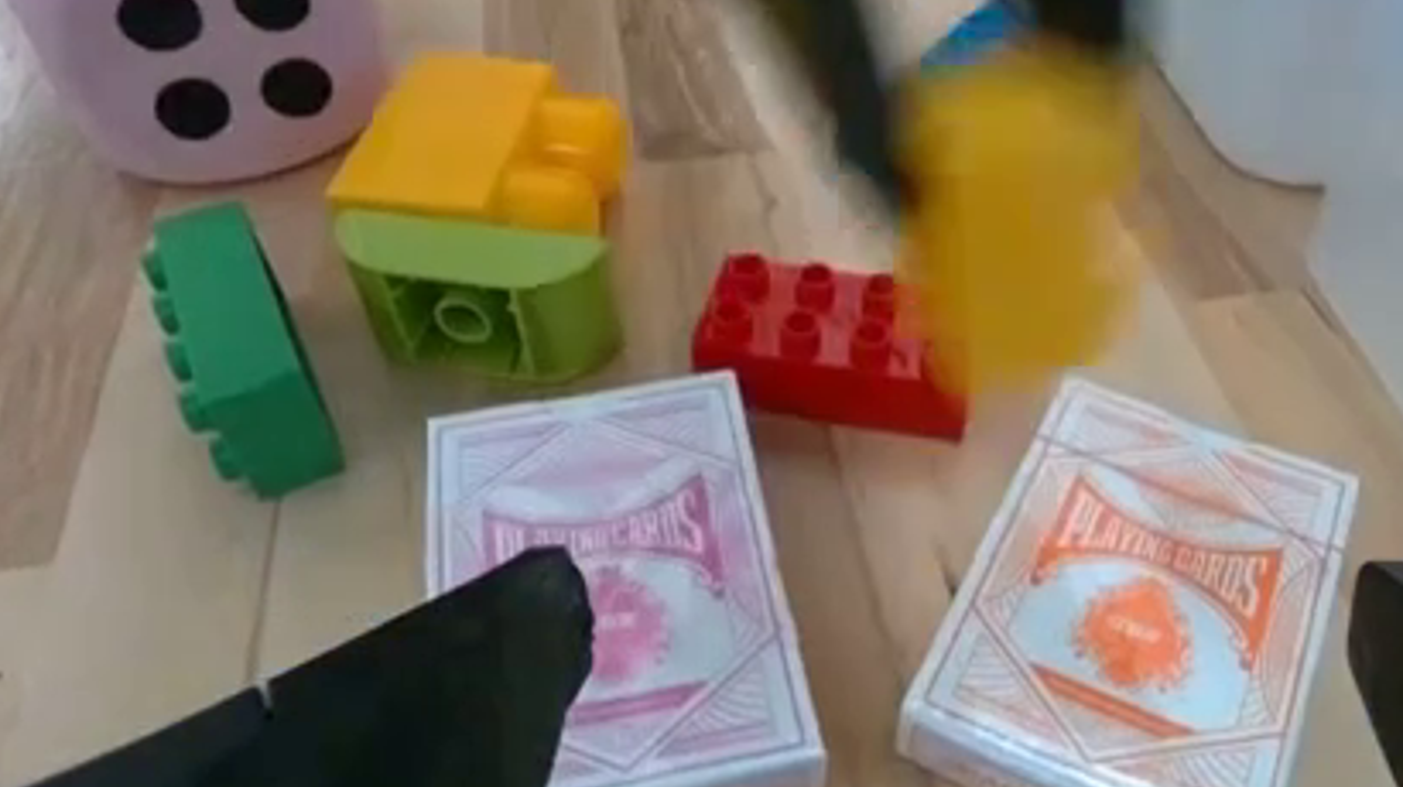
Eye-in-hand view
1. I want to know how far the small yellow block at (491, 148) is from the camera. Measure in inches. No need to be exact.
It's roughly 11 in from the lens.
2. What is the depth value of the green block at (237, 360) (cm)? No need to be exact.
22 cm from the camera.
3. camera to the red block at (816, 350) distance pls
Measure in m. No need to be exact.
Looks like 0.25 m.
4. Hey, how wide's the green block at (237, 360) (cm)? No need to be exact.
About 3 cm across.
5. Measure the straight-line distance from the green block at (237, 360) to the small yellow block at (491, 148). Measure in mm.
That's roughly 81 mm.
